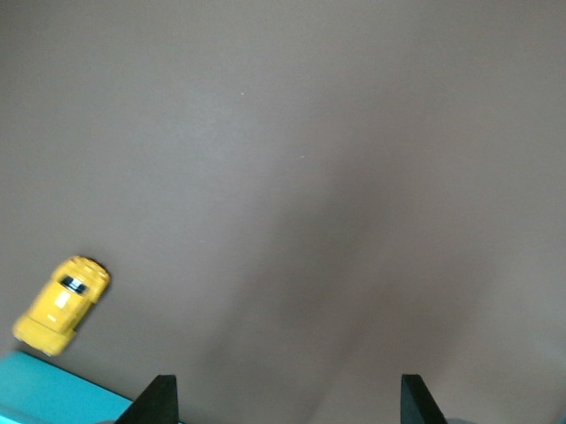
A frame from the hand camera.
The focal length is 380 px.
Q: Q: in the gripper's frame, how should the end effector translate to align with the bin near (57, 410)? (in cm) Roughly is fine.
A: 23 centimeters to the left; 11 centimeters down.
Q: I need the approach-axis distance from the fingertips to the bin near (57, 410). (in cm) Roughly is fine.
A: 18 centimeters.
